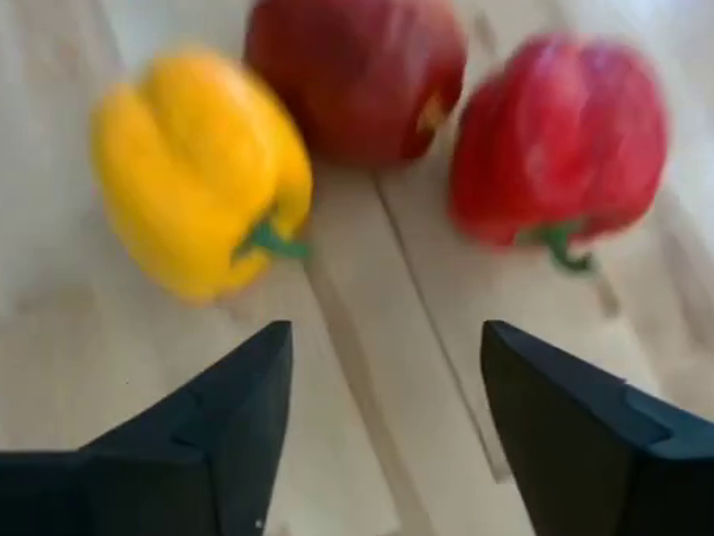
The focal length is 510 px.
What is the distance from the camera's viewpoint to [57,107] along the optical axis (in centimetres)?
22.7

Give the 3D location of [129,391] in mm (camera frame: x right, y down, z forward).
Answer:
(-94, 51, 210)

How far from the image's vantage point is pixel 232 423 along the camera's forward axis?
66 millimetres

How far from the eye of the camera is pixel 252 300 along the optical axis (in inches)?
8.73

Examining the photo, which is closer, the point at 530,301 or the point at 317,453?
the point at 317,453

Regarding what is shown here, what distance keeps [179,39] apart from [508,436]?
0.751 feet

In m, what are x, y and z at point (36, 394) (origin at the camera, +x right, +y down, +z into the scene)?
(-0.131, 0.052, 0.206)

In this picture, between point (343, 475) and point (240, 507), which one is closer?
point (240, 507)

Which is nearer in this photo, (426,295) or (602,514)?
(602,514)

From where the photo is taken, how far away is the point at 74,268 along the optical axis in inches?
8.49

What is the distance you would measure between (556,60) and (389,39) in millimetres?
61

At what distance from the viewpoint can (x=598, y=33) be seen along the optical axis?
26.4 centimetres

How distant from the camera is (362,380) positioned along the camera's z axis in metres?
0.221

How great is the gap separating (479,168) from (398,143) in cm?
3.2

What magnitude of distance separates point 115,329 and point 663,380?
245 millimetres

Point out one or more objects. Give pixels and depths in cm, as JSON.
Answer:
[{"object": "yellow pepper", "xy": [201, 162], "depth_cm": 15.8}, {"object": "table", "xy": [385, 406], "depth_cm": 22.0}]

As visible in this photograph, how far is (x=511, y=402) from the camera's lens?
9.2 cm

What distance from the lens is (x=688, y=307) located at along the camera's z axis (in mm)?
243
